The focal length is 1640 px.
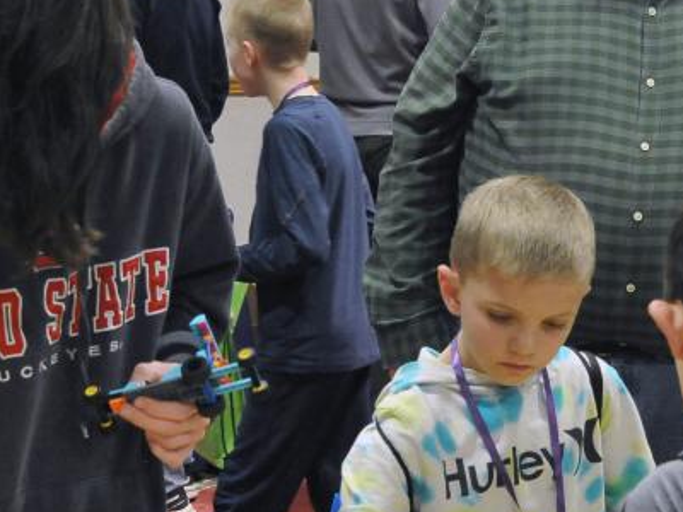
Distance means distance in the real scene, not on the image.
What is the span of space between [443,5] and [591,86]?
2521mm

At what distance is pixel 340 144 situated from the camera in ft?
15.3

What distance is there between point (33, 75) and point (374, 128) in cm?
375

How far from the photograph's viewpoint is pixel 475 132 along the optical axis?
3105mm

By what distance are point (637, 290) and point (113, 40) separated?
4.30ft

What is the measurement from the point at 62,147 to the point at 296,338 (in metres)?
2.65

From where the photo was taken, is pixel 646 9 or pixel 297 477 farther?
pixel 297 477

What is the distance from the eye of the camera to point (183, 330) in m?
2.20

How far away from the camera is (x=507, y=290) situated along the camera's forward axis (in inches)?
90.8

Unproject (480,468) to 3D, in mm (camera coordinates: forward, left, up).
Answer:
(2313, -197, -301)

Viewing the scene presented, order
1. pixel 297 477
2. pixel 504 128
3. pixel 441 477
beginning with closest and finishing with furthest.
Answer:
pixel 441 477, pixel 504 128, pixel 297 477

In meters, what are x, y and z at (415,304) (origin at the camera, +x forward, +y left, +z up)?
(3.10, -0.14, -0.09)

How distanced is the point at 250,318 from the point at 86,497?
4225 millimetres

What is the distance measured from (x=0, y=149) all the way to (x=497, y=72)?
1.39 meters

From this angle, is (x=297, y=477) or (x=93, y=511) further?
(x=297, y=477)

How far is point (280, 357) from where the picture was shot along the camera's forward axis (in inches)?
177

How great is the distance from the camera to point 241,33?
4.62m

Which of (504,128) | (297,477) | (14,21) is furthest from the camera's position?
(297,477)

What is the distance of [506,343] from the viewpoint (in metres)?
2.33

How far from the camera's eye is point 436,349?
3112mm

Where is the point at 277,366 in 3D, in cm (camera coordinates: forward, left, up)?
(450, 18, -30)

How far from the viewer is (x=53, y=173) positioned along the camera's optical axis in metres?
1.88
